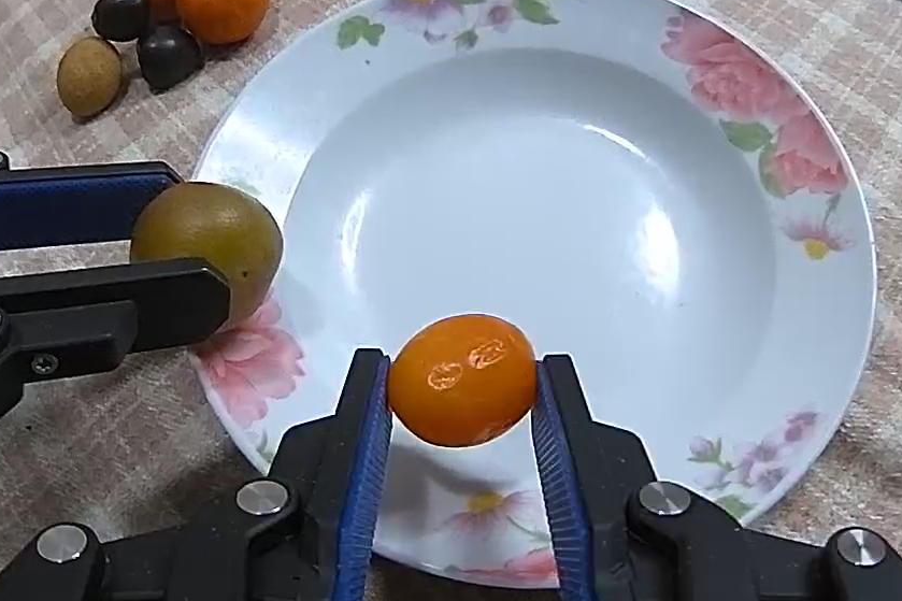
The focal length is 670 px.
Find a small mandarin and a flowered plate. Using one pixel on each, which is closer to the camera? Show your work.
Small mandarin: at (459, 387), depth ≈ 11.2 cm
Flowered plate: at (567, 154), depth ≈ 20.0 cm
Comparison: 11.2 < 20.0
Answer: small mandarin
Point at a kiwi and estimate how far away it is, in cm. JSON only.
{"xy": [209, 222], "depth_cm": 12.9}
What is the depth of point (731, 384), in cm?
14.6
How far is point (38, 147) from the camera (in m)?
0.23
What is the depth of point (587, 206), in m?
0.19
